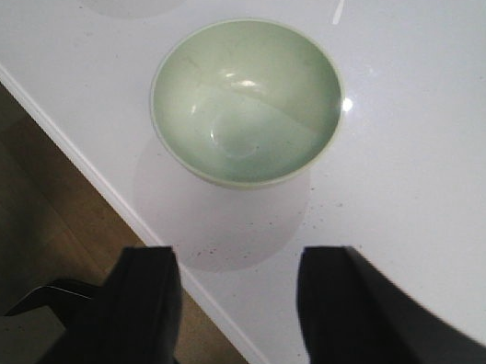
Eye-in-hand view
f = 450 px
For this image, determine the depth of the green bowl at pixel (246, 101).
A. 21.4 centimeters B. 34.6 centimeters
B. 34.6 centimeters
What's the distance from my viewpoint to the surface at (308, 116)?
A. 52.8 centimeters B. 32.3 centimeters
B. 32.3 centimeters
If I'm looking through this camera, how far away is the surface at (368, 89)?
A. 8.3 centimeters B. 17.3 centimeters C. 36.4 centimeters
C. 36.4 centimeters
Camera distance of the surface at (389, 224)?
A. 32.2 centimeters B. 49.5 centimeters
A. 32.2 centimeters
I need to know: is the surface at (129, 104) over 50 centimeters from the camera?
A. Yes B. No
B. No
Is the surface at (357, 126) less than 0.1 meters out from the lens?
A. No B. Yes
A. No
